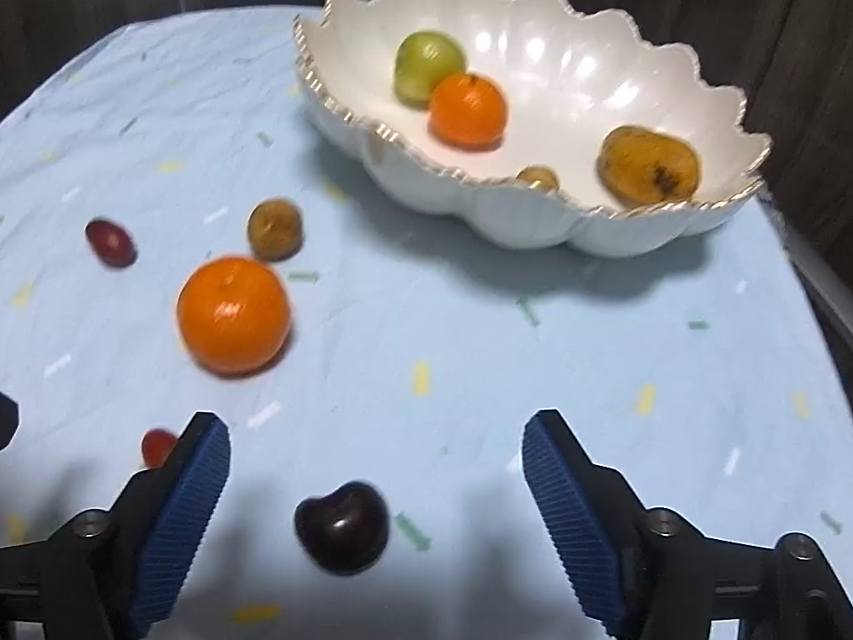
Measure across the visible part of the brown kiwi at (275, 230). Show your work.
Real size: about 2.6 cm
Opposite edges: (246, 230), (304, 230)
Size in the image = 304 - 246 = 58 px
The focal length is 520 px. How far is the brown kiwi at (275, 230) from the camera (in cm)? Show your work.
Distance from the camera = focal length * real size / size in the image = 520 * 2.6 / 58 = 23.3 cm
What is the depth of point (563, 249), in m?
0.255
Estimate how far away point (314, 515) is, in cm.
14.4
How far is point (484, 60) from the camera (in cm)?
36.7
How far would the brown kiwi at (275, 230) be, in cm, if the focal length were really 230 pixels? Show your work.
Distance from the camera = focal length * real size / size in the image = 230 * 2.6 / 58 = 10.3 cm
